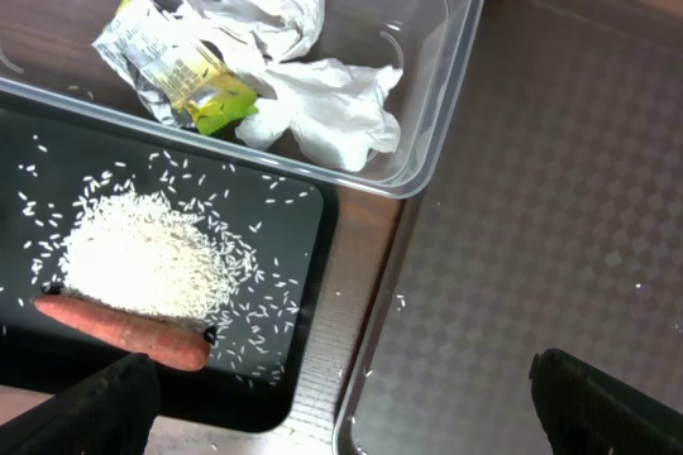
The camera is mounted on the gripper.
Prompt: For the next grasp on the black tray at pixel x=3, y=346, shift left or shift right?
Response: left

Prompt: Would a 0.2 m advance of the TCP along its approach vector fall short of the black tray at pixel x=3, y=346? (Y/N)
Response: N.

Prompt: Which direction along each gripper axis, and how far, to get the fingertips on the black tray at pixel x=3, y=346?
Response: 0.253 m to the left / 0.141 m down / 0.162 m forward.

